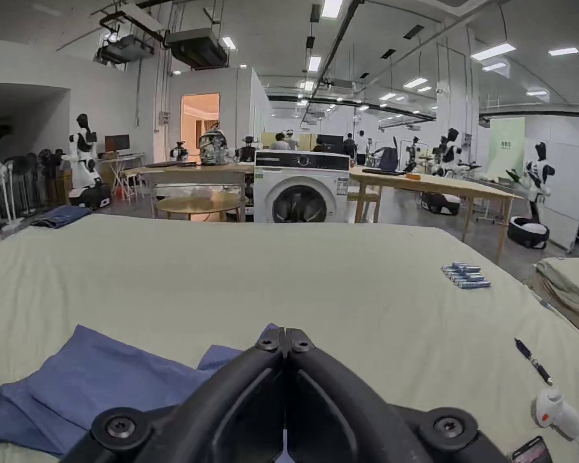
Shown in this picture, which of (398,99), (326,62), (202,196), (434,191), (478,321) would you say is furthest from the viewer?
(398,99)

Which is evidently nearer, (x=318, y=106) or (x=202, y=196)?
(x=202, y=196)

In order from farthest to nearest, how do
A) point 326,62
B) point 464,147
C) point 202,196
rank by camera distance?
point 326,62
point 464,147
point 202,196

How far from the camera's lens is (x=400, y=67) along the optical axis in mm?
6566

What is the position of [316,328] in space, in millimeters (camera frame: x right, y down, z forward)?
(50, 180, 415)

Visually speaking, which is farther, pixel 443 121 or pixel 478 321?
pixel 443 121

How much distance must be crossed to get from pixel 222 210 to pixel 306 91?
25.915ft

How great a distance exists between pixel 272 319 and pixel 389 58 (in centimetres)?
1044.9

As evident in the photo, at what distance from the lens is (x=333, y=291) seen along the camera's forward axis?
0.531 meters

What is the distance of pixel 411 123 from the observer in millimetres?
6948

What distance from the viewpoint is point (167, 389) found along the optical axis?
26.2 cm

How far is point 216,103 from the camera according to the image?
5.805 m

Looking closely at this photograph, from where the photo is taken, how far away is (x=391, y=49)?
21.929 ft

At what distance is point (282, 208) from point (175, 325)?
121.8 centimetres

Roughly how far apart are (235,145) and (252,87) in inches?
68.46

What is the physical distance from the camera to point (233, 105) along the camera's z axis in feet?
18.703

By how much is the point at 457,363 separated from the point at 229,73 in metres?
7.050

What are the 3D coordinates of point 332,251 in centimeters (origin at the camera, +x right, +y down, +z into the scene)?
(13.6, 6.3, 74.6)

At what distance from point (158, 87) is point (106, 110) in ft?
5.064

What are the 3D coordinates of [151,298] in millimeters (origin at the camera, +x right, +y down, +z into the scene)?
(-301, 148, 451)

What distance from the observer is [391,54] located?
6949 millimetres

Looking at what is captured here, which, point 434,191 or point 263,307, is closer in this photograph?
point 263,307

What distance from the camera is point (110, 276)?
1.623ft
